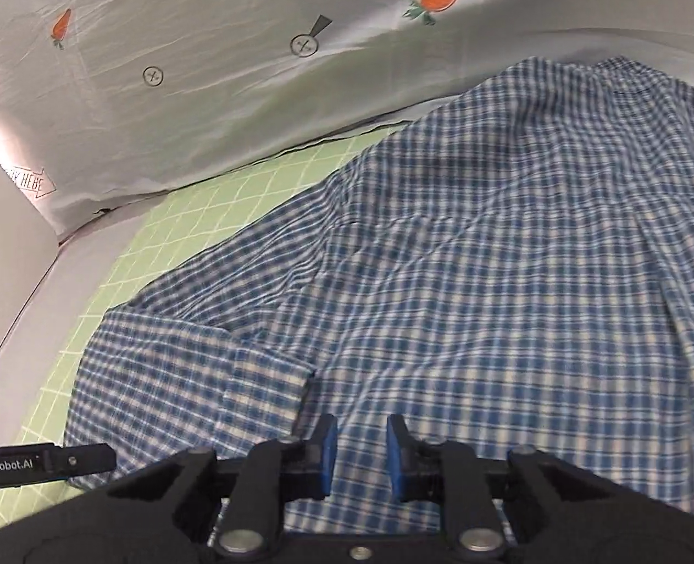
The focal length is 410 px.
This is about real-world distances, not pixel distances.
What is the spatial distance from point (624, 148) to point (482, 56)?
0.601 feet

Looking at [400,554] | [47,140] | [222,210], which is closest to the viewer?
[400,554]

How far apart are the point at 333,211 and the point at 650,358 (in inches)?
8.81

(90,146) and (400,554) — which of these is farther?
(90,146)

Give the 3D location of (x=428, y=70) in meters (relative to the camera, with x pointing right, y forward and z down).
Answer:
(0.078, 0.366, -0.214)

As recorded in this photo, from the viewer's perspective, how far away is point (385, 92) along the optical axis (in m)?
0.390

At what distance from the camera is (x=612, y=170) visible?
21.8 cm

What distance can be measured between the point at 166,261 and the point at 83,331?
0.122m

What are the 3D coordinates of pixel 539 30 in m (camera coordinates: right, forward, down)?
(0.178, 0.307, -0.246)

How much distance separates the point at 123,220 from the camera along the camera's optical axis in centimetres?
54.9

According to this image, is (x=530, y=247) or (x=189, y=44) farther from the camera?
(x=189, y=44)

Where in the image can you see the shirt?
[521, 281]

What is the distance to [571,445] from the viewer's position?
13.8 cm

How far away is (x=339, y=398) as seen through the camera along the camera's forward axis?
198mm

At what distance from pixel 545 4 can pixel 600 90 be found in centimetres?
11.0

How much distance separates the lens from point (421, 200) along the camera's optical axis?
10.66 inches

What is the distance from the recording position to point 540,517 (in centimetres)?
5.8

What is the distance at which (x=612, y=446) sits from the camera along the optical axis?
130 millimetres
